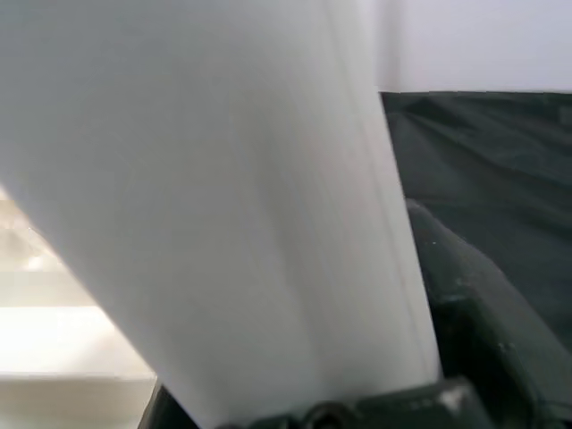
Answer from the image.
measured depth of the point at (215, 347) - 6.3 centimeters
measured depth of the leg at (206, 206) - 5.4 centimeters
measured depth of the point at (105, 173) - 5.3 centimeters
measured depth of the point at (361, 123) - 5.3 centimeters
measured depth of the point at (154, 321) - 6.2 centimeters
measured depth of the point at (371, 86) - 5.3 centimeters
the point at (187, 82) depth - 4.9 centimeters
